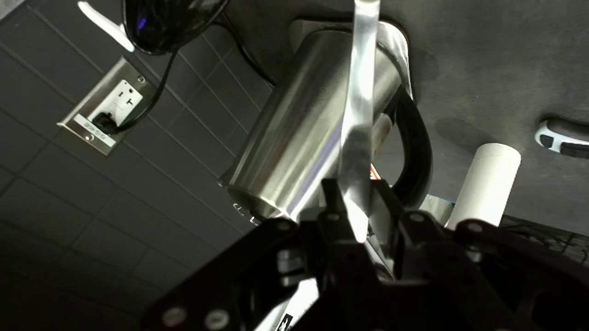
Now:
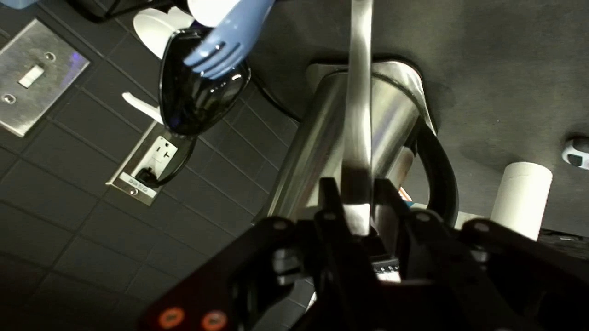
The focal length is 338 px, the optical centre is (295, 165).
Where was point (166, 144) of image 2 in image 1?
[130, 90]
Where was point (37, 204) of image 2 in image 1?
out of view
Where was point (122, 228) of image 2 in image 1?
[73, 176]
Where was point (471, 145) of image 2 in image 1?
[448, 123]
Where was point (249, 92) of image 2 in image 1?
[227, 48]
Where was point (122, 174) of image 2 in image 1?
[77, 116]
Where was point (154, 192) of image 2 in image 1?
[113, 141]
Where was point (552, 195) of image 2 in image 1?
[517, 179]
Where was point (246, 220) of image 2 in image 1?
[210, 183]
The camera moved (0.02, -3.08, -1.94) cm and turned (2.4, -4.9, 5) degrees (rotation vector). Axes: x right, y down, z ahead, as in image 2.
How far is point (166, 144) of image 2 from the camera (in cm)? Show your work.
Match in image 1: (130, 90)
Lens distortion: small
Without the rotation = (130, 90) rotated by (-2.4, 4.9, -5) degrees = (161, 120)
Parallax in y = 120 - 144 = -24 px
Pixels from centre = 120 - 165 = -45 px
Depth = (focal length * move down - pixels from centre * move ahead) / parallax = (338 * (-3.08) - (-45) * (-1.94)) / (-24) = (-1041.04 - 87.3) / (-24) = -1128.34 / (-24) = 47.0 cm
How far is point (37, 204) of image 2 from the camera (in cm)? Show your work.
Match in image 1: out of view, so can't triangulate
Depth: about 38.0 cm
